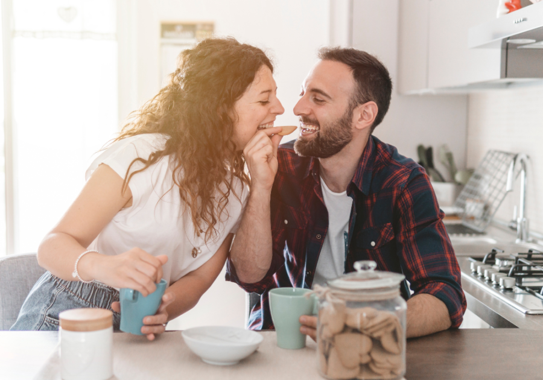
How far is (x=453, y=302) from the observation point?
1187mm

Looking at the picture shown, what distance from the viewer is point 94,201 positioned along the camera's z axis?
1.13 meters

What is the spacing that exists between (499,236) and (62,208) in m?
2.49

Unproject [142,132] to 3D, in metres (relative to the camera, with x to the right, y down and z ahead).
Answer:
(-0.35, -0.15, 1.34)

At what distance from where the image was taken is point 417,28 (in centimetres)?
271

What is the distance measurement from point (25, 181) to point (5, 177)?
0.40ft

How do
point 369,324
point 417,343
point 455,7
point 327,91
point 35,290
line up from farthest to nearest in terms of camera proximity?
point 455,7 → point 327,91 → point 35,290 → point 417,343 → point 369,324

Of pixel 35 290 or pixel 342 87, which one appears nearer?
pixel 35 290

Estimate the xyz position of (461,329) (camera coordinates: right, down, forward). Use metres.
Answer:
(0.43, 0.32, 1.14)

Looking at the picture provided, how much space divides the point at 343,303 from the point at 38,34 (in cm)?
291

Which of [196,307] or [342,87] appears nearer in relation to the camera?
[342,87]

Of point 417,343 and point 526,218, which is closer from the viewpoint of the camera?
point 417,343

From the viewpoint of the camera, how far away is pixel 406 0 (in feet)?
9.36

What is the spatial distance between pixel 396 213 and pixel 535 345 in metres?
0.53

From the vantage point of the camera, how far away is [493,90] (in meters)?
2.64

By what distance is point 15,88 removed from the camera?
304 cm

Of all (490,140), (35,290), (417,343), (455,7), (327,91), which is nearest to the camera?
(417,343)

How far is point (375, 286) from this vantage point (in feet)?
2.41

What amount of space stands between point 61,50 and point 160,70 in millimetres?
643

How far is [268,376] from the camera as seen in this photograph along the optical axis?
2.64ft

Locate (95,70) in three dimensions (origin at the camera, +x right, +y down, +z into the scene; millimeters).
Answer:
(-1066, -726, 3049)

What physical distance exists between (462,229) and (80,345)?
2.16 meters

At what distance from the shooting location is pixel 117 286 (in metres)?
0.90
